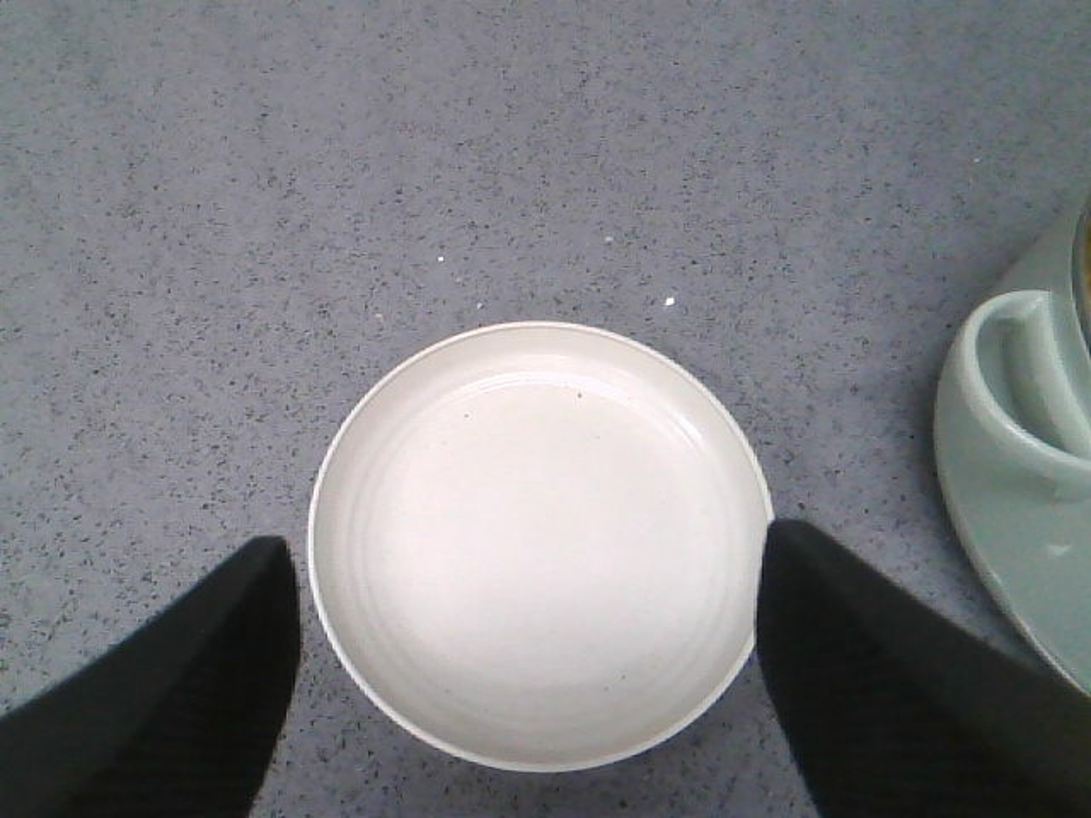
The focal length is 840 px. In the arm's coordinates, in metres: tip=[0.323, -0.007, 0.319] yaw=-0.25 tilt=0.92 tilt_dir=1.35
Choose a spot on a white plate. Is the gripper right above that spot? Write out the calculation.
White plate: pixel (542, 512)
Spot straight below the gripper: (528, 764)
Gap right in the picture ≈ 0.007 m
Gap up in the picture ≈ 0.104 m
Picture right, in the arm's axes = (cos(yaw), sin(yaw)) = (cos(-0.25), sin(-0.25)) = (0.969, -0.247)
Picture up, in the arm's axes = (-sin(yaw), cos(yaw)) = (0.247, 0.969)
Move = gap right × picture right + gap up × picture up = 0.007 × (0.969, -0.247) + 0.104 × (0.247, 0.969) = (0.032, 0.099) m
Goal = tip + move = (0.323, -0.007) + (0.032, 0.099) = (0.355, 0.092) m
Distance to move = √(0.032² + 0.099²) = 0.104 m
Lined up (within 0.02 m)? 0.104 ≥ 0.02, so no
